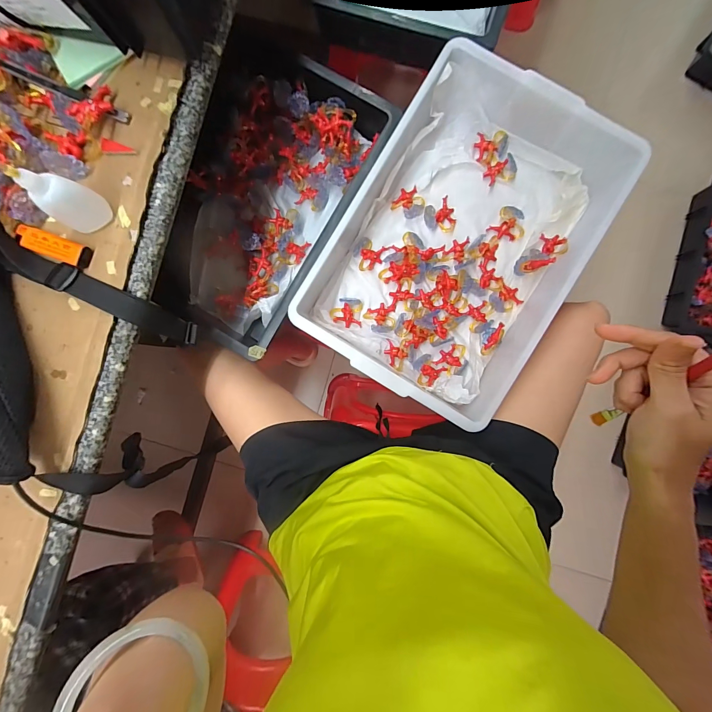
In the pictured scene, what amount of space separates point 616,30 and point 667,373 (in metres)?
1.705

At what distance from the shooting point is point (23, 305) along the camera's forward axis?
0.366 m

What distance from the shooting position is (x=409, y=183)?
60.3cm

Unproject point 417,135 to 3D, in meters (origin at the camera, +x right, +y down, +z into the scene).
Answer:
(0.104, -0.373, 0.573)

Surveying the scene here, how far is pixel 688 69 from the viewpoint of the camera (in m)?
1.164

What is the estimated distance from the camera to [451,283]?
22.68 inches

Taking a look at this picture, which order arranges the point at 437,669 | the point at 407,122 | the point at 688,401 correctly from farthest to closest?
the point at 407,122, the point at 688,401, the point at 437,669

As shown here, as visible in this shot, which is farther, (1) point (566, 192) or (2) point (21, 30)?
(1) point (566, 192)

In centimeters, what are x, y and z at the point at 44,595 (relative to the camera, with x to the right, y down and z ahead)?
(-34.5, 26.5, 37.5)

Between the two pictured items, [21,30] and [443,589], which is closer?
[443,589]

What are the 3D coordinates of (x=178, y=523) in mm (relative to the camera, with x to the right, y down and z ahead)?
(-514, 483, 979)

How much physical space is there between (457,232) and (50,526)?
2.305 ft

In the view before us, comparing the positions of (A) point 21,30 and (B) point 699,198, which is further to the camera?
(B) point 699,198

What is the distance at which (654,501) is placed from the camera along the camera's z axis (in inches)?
9.59

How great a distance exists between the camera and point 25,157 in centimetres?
34.6

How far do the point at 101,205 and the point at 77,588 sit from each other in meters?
0.702

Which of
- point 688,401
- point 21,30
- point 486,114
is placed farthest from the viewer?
point 486,114

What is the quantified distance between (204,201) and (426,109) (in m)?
0.413

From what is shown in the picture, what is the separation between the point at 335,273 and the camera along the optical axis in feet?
1.945

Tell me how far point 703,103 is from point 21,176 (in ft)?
5.905

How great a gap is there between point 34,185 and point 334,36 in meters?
0.567

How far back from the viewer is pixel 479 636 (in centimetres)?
20.3

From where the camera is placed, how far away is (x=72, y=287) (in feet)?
1.168
